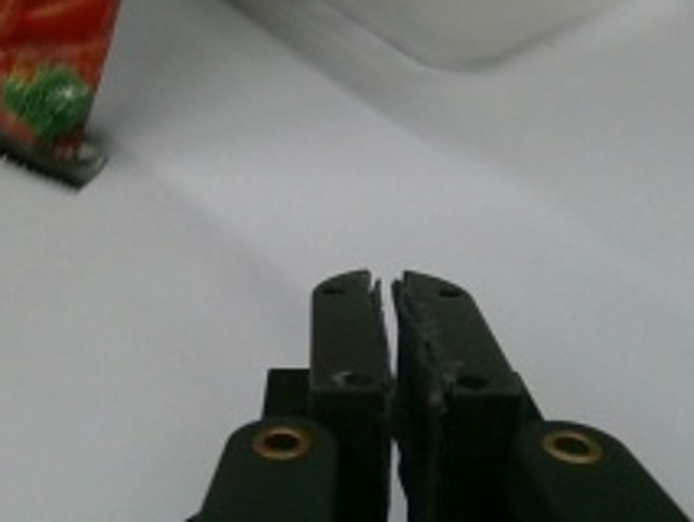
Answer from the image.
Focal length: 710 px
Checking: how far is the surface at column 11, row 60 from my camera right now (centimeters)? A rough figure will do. Maybe 20cm.
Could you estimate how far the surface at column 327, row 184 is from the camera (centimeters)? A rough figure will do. Depth: 20cm.
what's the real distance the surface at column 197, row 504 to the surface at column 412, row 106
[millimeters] Looks like 136mm.
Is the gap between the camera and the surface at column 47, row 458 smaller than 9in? yes
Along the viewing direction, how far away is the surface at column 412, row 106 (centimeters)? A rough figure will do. Looks like 22cm.
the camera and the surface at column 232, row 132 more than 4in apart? yes
